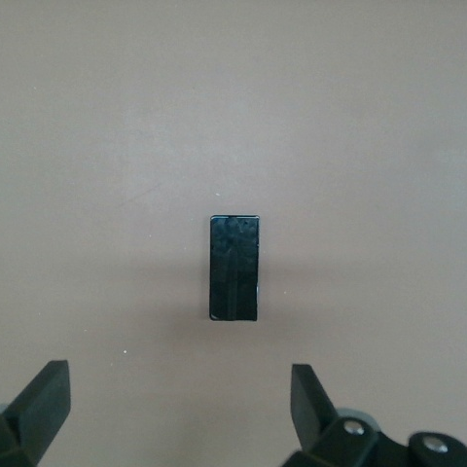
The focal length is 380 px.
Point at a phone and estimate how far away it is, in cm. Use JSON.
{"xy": [233, 302], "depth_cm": 55.6}
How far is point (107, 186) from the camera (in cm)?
55.3
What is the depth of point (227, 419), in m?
0.580
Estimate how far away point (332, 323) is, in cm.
56.8
